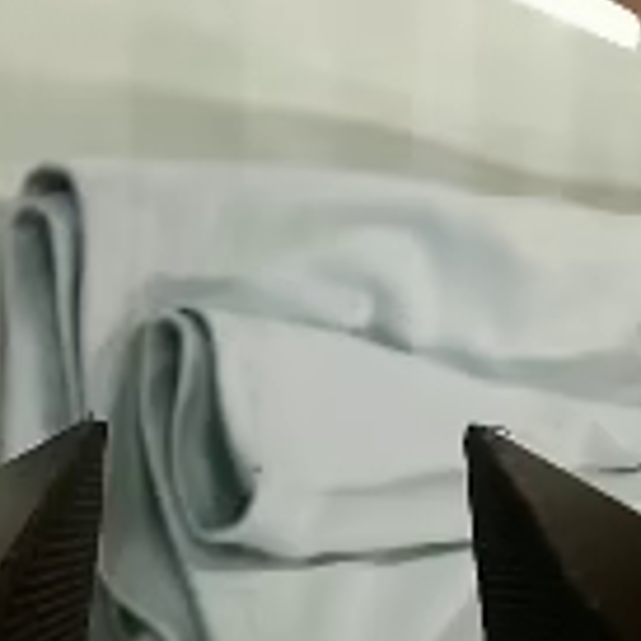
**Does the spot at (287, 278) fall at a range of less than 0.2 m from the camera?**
No

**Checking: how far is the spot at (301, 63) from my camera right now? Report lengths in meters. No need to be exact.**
0.30

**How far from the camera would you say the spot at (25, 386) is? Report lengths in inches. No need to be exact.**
9

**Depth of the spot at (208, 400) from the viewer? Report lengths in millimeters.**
262

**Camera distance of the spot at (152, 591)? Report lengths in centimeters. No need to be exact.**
26

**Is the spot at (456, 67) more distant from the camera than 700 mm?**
No

